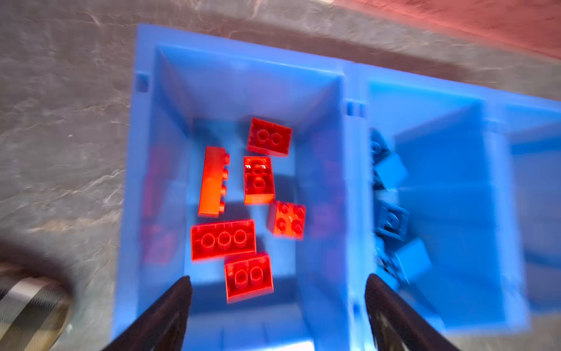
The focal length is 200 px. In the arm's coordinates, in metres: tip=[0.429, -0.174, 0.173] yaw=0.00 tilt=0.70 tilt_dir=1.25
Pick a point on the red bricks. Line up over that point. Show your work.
Red bricks: at (223, 239)
Going straight down, the gripper lands at: (250, 246)
Gap right in the picture: about -0.027 m
Gap up in the picture: about 0.006 m
Picture right, in the arm's axes = (cos(yaw), sin(yaw)) = (cos(0.00), sin(0.00)) = (1.000, 0.000)
Picture up, in the arm's axes = (-sin(yaw), cos(yaw)) = (0.000, 1.000)
Move = gap right * picture right + gap up * picture up = -0.027 * (1.000, 0.000) + 0.006 * (0.000, 1.000) = (-0.027, 0.006) m
Target = tip + move = (0.429, -0.174) + (-0.027, 0.006) = (0.402, -0.168) m
Distance to move = sqrt((-0.027)^2 + 0.006^2) = 0.028 m
Lined up before moving (within 0.02 m)? 0.028 >= 0.02, so no
